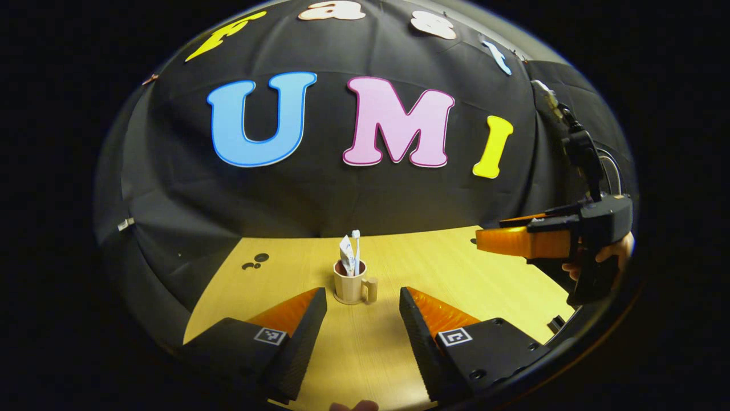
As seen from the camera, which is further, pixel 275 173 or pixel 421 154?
pixel 421 154

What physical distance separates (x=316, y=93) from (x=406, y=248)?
0.647 metres

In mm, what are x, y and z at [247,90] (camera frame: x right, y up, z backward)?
(-331, 380, -327)

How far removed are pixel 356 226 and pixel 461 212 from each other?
46.3 centimetres

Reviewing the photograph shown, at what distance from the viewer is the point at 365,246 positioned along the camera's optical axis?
0.656 meters

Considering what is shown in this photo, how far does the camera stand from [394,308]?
387 millimetres

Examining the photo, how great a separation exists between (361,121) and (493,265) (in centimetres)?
69.9

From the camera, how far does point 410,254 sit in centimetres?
61.3

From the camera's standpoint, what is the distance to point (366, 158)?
1.686 feet

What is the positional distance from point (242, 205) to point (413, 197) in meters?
0.598

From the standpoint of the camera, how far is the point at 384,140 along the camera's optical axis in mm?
496

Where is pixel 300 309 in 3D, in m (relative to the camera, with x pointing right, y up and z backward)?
(-0.046, -0.081, -0.106)

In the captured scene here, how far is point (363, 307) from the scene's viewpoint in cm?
39.1

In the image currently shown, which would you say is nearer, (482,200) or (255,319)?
(255,319)

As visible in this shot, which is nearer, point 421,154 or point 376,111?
point 376,111

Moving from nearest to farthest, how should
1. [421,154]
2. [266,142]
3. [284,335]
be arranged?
[284,335], [266,142], [421,154]

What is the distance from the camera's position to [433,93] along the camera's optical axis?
436 millimetres

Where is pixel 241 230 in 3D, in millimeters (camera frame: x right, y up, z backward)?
(-467, -95, -573)

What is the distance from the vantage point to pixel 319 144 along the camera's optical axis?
0.466 meters

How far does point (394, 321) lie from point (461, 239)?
0.531 m

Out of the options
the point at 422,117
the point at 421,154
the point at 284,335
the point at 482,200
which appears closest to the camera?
the point at 284,335

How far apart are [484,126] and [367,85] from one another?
0.458 m

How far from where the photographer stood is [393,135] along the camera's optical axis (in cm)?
49.3
